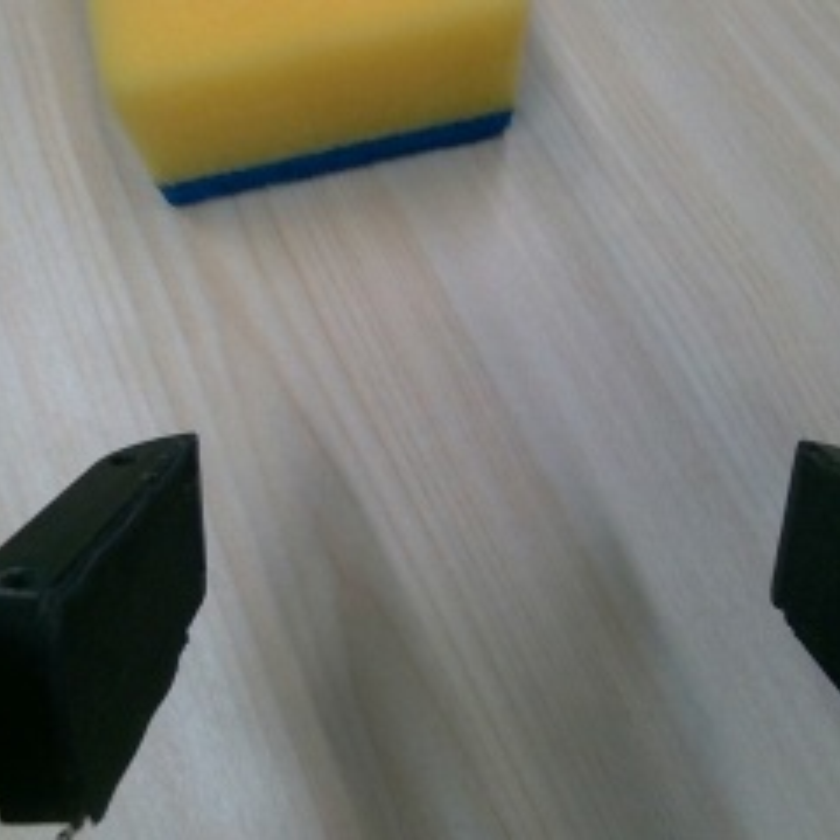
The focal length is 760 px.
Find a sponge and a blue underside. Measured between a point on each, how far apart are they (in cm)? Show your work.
Sponge: pixel (271, 92), depth ≈ 12.4 cm
Blue underside: pixel (362, 152), depth ≈ 14.5 cm
Difference in the image plane ≈ 1.4 cm
Depth difference = 14.5 - 12.4 = 2.1 cm
Total distance = √(difference in the image plane² + depth difference²) = √(1.4² + 2.1²) = 2.5 cm
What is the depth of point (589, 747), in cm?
12.4
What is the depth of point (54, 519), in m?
0.074
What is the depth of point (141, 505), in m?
0.077
